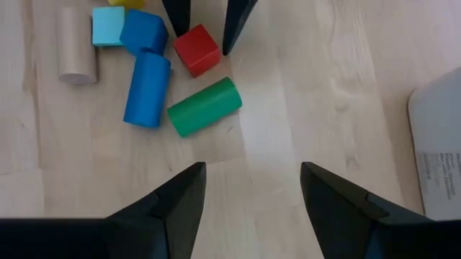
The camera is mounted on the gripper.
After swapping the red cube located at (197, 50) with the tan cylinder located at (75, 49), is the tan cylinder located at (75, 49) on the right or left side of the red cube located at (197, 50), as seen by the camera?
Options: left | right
right
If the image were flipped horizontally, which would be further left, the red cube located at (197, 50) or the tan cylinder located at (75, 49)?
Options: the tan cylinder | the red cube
the red cube
